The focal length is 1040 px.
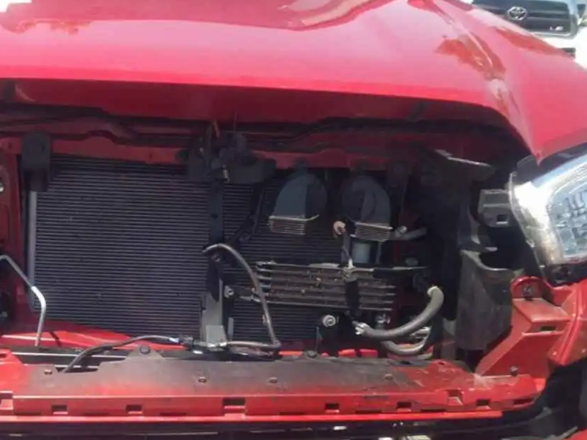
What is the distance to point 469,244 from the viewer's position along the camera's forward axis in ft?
7.65

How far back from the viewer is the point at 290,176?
7.53 ft

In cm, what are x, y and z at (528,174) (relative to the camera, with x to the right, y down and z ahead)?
(49, -10, 227)

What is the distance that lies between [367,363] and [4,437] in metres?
0.78

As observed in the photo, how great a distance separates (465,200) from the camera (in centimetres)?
234

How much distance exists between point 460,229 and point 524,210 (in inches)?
6.3

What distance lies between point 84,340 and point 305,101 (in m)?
0.73

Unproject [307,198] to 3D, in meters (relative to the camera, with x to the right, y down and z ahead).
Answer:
(0.03, -0.05, 2.26)

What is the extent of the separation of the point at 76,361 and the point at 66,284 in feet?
1.01

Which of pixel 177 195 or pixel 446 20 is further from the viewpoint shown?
pixel 446 20

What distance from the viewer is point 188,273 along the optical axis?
7.65 feet

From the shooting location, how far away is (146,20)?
91.0 inches

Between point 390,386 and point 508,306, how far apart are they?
321 mm

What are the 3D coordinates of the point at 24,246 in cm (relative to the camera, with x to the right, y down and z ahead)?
(-60, 6, 228)

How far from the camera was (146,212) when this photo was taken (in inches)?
90.2

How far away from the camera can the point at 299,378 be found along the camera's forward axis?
2.11m

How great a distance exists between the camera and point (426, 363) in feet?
7.59

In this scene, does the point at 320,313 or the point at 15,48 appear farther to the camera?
the point at 320,313

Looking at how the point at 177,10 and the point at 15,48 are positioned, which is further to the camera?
the point at 177,10

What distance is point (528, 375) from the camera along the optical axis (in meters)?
2.21

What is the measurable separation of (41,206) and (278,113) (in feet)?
1.84
